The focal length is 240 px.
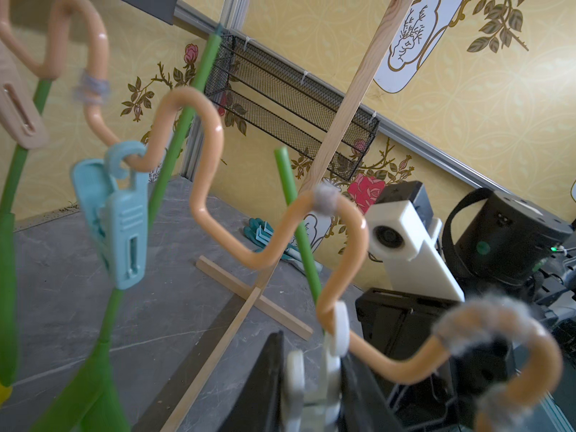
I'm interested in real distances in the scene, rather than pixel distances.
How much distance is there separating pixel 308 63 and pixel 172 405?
70.1 cm

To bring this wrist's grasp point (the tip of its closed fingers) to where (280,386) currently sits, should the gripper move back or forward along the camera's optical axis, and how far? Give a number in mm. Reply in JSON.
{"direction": "back", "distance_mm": 22}

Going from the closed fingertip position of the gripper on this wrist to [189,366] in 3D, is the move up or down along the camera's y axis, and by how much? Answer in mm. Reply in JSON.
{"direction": "down", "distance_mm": 159}

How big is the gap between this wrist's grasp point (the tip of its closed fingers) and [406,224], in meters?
0.087

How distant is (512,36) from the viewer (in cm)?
48.0

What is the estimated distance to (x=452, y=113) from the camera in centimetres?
55.8

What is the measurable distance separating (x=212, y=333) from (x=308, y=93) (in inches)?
21.37

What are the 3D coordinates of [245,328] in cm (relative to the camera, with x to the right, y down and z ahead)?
(-7.6, 19.2, 45.6)

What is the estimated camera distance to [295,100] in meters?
0.622

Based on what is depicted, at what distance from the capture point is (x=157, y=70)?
542 mm

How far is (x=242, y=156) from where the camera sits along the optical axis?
76.2cm

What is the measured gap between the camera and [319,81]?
59.0 centimetres

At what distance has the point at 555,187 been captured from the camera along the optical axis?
54.0 centimetres

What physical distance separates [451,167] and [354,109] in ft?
1.313

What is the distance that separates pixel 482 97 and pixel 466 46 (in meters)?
0.113

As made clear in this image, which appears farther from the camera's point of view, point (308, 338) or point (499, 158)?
point (499, 158)

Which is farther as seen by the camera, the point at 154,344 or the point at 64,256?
the point at 64,256

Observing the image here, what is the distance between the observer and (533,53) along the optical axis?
18.79 inches

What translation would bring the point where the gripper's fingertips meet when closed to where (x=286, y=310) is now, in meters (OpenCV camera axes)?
(-0.008, 0.141, 0.431)

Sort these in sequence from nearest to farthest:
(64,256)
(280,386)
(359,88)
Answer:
1. (280,386)
2. (359,88)
3. (64,256)

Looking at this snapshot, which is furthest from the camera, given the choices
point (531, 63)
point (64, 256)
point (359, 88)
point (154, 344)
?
point (531, 63)

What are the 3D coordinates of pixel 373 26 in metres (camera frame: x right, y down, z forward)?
(0.206, -0.427, 0.555)

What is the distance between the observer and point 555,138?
510mm

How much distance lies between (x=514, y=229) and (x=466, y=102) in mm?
527

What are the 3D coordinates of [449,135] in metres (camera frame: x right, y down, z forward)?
(0.408, -0.190, 0.574)

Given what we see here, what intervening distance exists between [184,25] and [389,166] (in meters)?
0.576

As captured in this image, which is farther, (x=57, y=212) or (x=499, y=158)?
(x=499, y=158)
